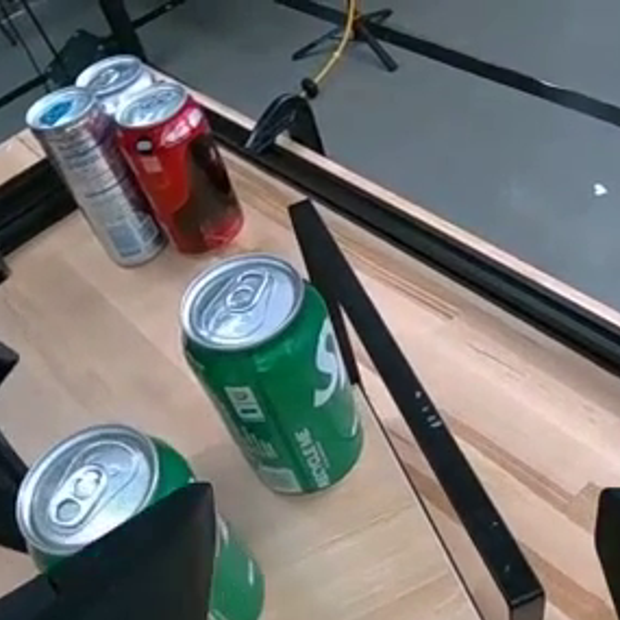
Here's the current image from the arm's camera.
> Tell me if the red can near (166, 140) would slide into a 10 cm opening without touching the sides. True or false?
true
> Camera-to-green can near (264, 357) range?
~29.1 cm
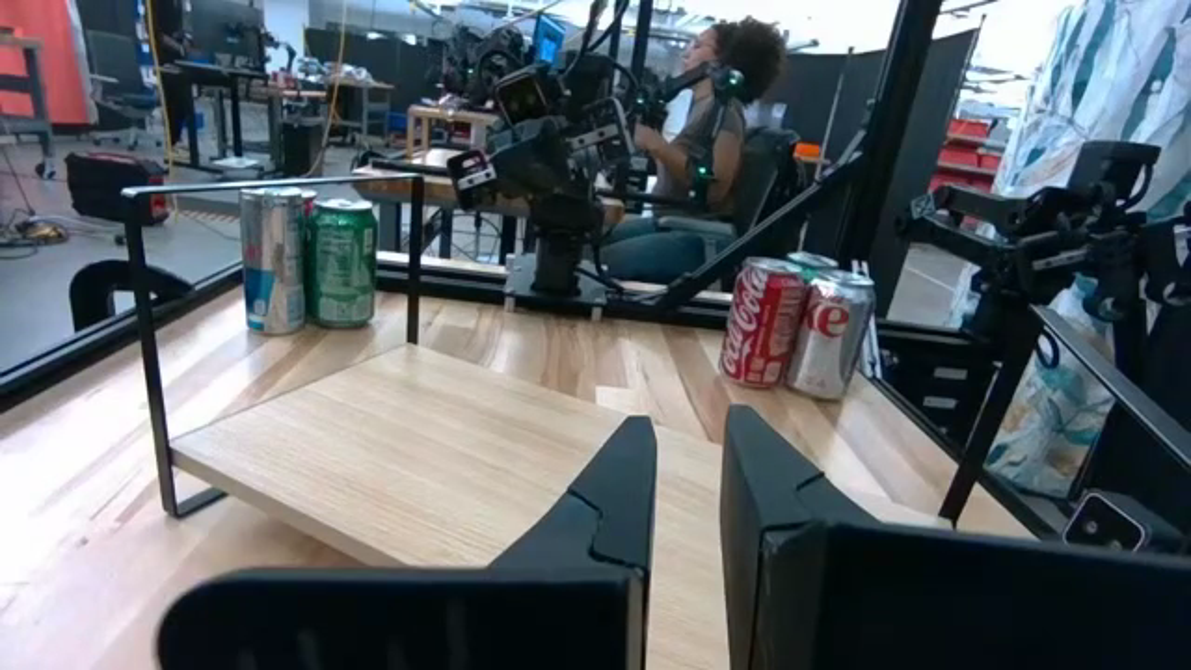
> Camera-to-silver-and-blue can near (270, 213) range?
~54.4 cm
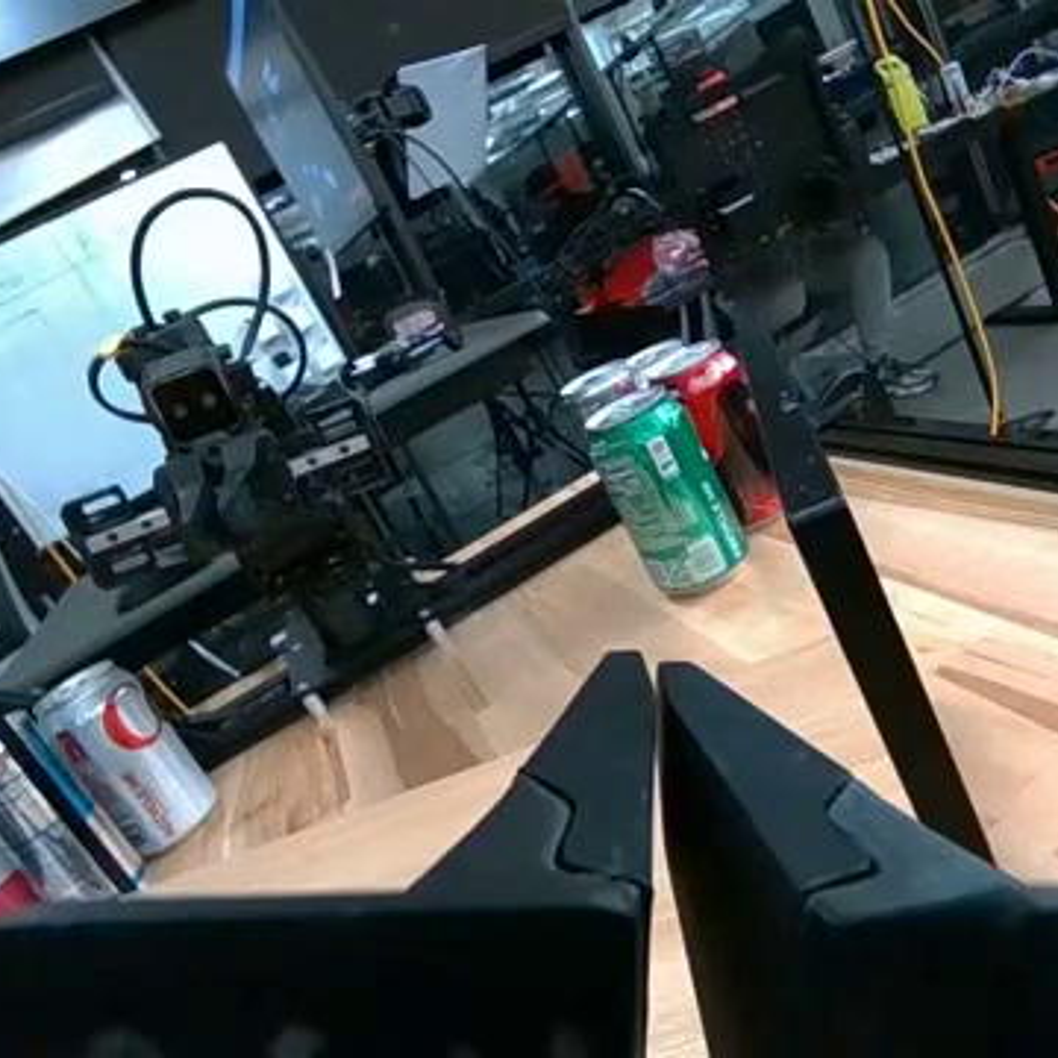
> Camera-to-red can near (697, 371) range?
~61.4 cm
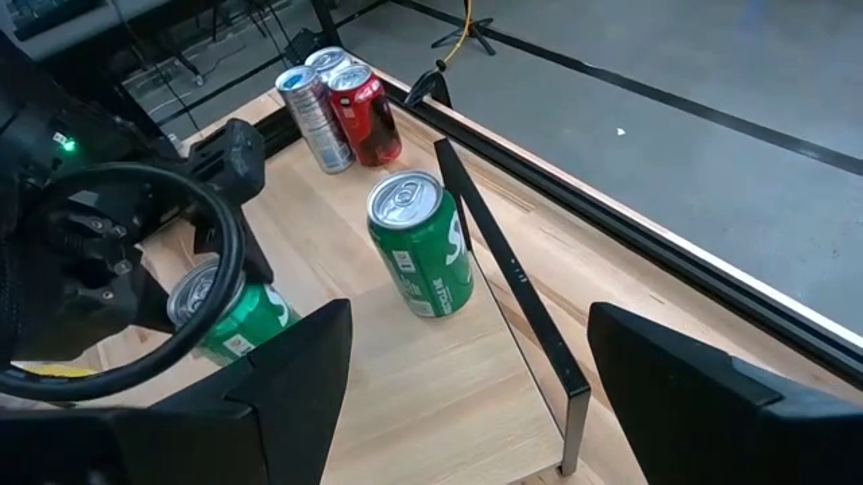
> Camera-to-green can near (414, 227) range?
~29.2 cm
